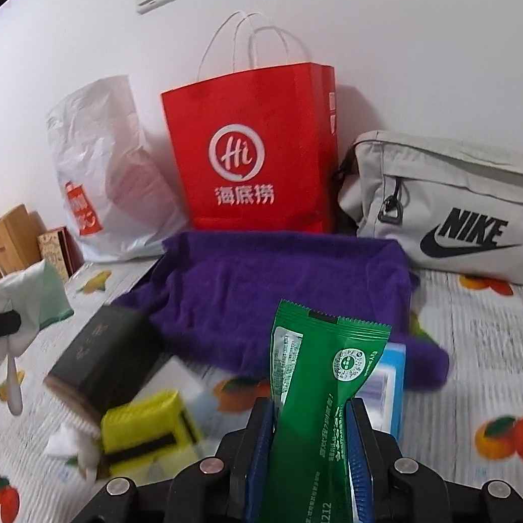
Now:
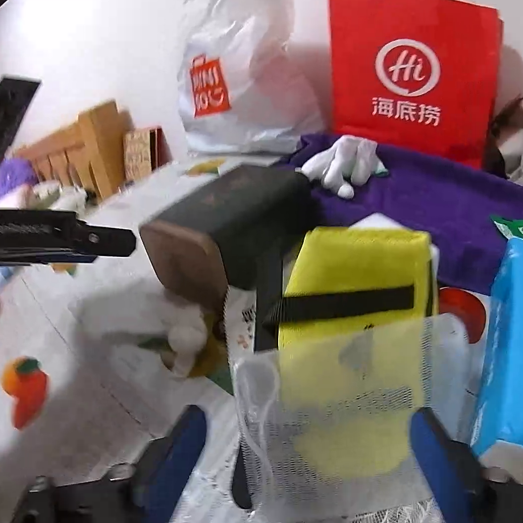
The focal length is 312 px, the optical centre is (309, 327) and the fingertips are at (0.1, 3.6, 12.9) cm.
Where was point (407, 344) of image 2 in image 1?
[181, 463]
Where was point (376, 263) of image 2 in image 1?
[143, 426]
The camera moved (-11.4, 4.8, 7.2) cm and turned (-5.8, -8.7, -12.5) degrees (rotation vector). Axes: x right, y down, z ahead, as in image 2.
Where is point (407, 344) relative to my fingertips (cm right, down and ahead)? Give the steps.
Same point in image 1: (181, 463)
Lens distortion: too large to triangulate
Depth by eye ≈ 13.0 cm
Right of the camera ≈ 4.3 cm
Down from the camera ≈ 0.7 cm
Offset = (right, down, depth) - fingertips = (4.3, 0.7, 13.0) - (0.1, 3.6, 12.9) = (4.2, -2.9, 0.1) cm
If I closed now, would that point be between the fingertips? no
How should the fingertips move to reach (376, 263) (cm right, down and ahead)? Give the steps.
Same point in image 1: (143, 426)
Lens distortion: too large to triangulate
Depth by eye ≈ 11.8 cm
Right of the camera = (x - centre x) * depth / focal length = (376 - 309) * 11.8 / 312 = 2.5 cm
Down from the camera = (y - centre y) * depth / focal length = (263 - 327) * 11.8 / 312 = -2.4 cm
Offset = (right, down, depth) - fingertips = (2.5, -2.4, 11.8) - (0.1, 3.6, 12.9) = (2.4, -6.0, -1.1) cm
If I closed now, would that point be between the fingertips? no
